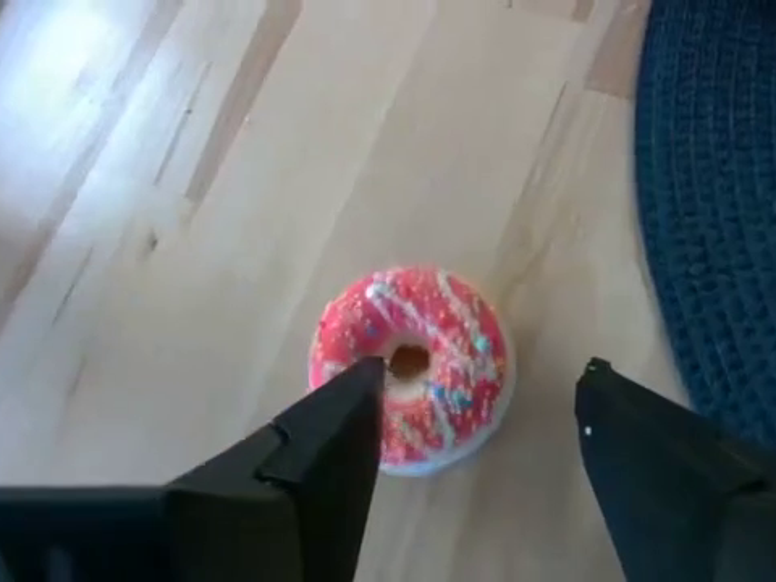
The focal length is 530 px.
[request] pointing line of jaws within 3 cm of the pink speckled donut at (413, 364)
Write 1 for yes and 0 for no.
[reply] 1
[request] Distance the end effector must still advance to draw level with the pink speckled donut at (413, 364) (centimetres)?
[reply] 1.7
